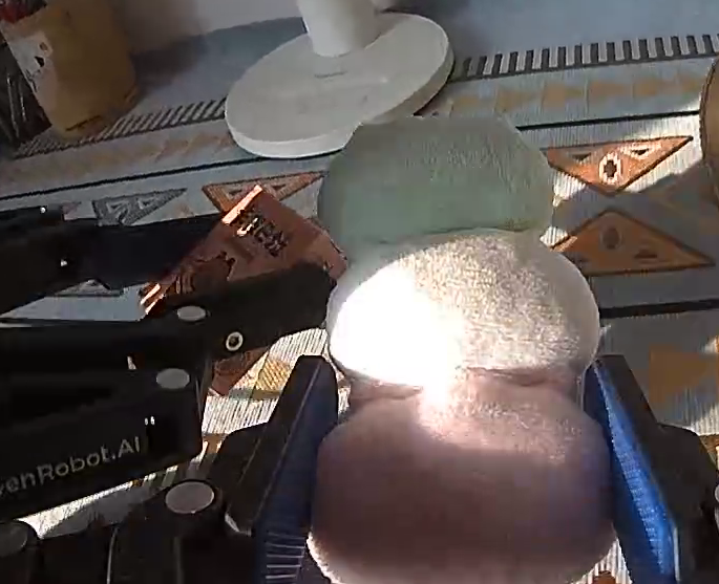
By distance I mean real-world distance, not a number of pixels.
Pixel column 664, row 375 to pixel column 110, row 216, how far? 347 mm
Pixel column 366, row 91 and pixel column 41, row 292: which of them is farther from the lens? Pixel column 366, row 91
What's the camera's distance to pixel column 578, row 51? 368 mm
Pixel column 151, row 539 vs pixel column 664, row 375: is the first one nearer the camera? (yes/no) Yes
What distance is pixel column 110, row 216 from the camera at? 409 mm
Report the depth value at pixel column 300, row 52. 443 mm
Between pixel column 151, row 539 and pixel column 300, row 52, what's the distance? 420 mm
